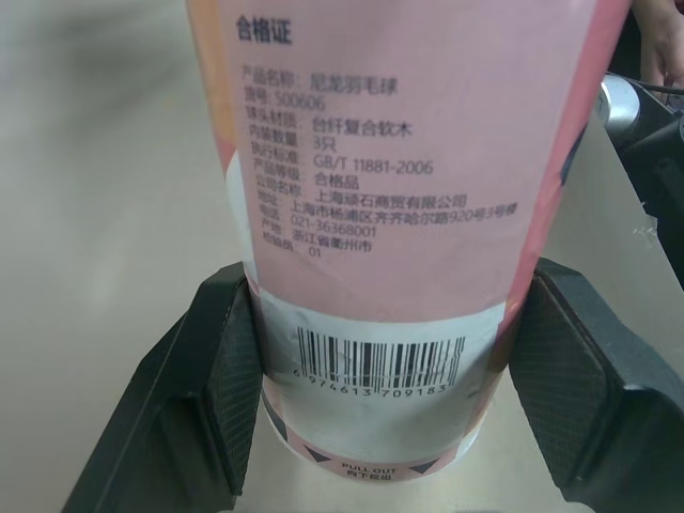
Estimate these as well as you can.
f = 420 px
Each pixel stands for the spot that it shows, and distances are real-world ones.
Can you estimate how far pixel x=480, y=419 is from pixel x=574, y=444? About 2.4 cm apart.
Would pixel x=620, y=131 be farther from the viewpoint than pixel x=361, y=92? Yes.
Estimate the camera's range to pixel x=472, y=388. I'd say 7.4 cm.
Which is the closer of the two, pixel x=317, y=298 or pixel x=480, y=419? Pixel x=317, y=298.
From this vantage point, how far off is pixel x=235, y=358? The camera is 6.7 cm from pixel x=235, y=358.
Determine whether pixel x=574, y=444 is positioned at a distance of less than 4.8 cm from the camera. No.
how far apart pixel x=235, y=358 and pixel x=472, y=388 I get 4.1 cm.
